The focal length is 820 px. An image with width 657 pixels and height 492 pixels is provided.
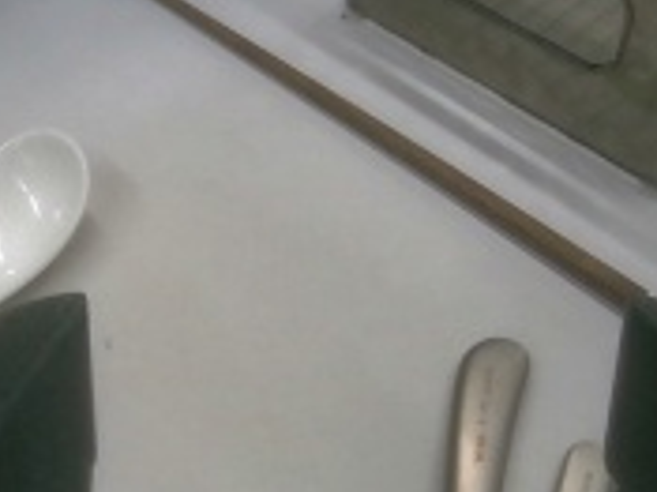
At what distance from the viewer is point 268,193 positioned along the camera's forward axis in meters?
0.268

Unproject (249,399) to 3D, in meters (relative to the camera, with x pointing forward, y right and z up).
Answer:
(0.222, -0.022, -0.043)

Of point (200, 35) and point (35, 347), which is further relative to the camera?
point (200, 35)

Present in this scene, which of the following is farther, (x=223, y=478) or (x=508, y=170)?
(x=508, y=170)

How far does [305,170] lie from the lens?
0.273m

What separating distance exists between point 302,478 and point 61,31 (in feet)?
0.691

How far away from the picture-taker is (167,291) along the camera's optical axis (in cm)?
24.5

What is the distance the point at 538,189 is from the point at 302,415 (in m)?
0.108

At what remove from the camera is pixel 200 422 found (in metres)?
0.218

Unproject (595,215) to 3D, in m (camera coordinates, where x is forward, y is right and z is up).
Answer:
(0.259, 0.082, 0.009)

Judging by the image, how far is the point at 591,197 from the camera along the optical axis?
0.862 ft

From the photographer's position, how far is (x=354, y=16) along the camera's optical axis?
1.055 ft

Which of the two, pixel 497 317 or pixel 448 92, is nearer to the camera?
pixel 497 317

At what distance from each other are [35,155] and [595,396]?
181 mm

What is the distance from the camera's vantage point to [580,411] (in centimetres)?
21.8

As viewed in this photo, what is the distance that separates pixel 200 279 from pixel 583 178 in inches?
4.96

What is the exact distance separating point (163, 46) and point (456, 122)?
11.7 cm

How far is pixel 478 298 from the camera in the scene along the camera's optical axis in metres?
0.241

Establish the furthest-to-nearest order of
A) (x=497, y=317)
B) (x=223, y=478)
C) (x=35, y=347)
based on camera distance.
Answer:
(x=497, y=317) → (x=223, y=478) → (x=35, y=347)

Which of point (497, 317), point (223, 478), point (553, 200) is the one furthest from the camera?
point (553, 200)

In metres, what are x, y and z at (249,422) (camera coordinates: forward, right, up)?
(0.218, -0.022, -0.048)

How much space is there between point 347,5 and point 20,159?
0.142 meters

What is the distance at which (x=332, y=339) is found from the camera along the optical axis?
233 mm
